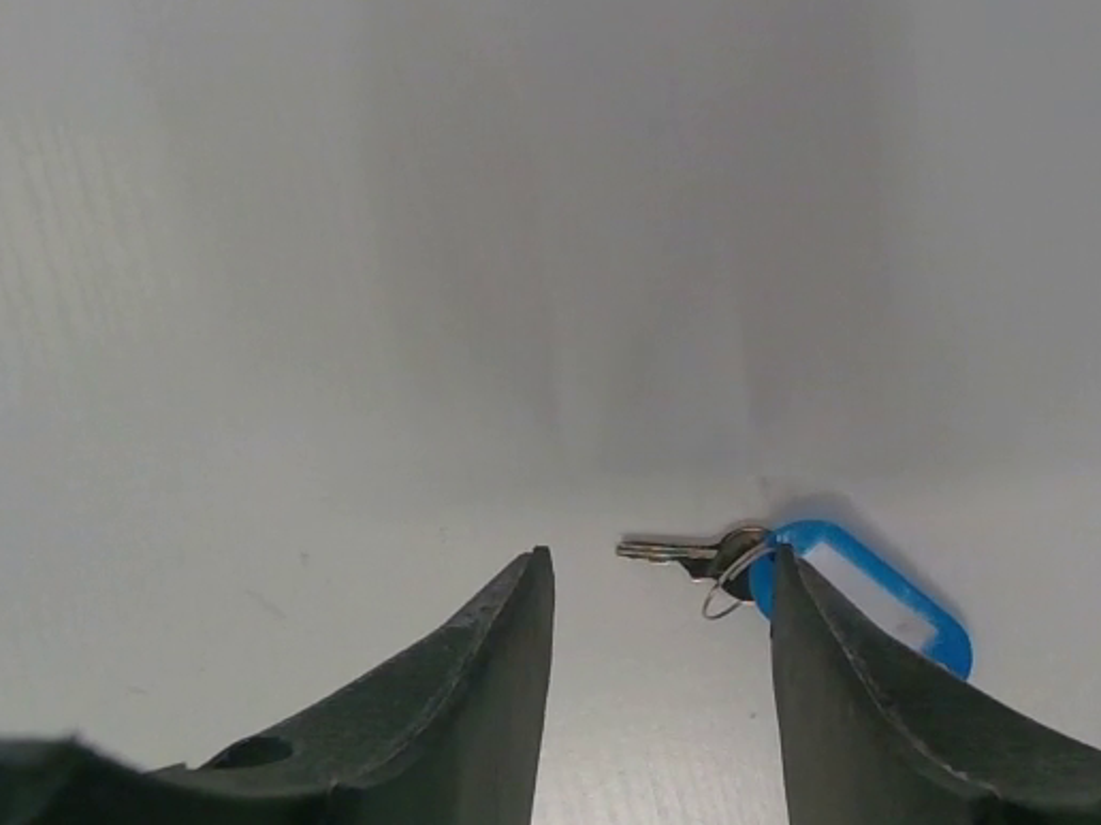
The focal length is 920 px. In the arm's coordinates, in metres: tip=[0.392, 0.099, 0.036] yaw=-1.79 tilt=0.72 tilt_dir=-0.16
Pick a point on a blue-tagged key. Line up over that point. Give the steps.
Blue-tagged key: pixel (726, 561)
Where the gripper would land: (667, 538)
Offset right in the image ≈ 0.011 m
Offset up in the image ≈ -0.005 m
Image right, in the arm's axes = (cos(yaw), sin(yaw)) = (cos(-1.79), sin(-1.79)) = (-0.217, -0.976)
Image up, in the arm's axes = (-sin(yaw), cos(yaw)) = (0.976, -0.217)
Move = offset right · image right + offset up · image up = 0.011 · (-0.217, -0.976) + (-0.005) · (0.976, -0.217) = (-0.007, -0.010) m
New position = tip + move = (0.392, 0.099) + (-0.007, -0.010) = (0.385, 0.089) m
Distance to move = √((-0.007)² + (-0.010)²) = 0.012 m
Lined up to begin with (within 0.02 m)? 0.012 < 0.02, so yes
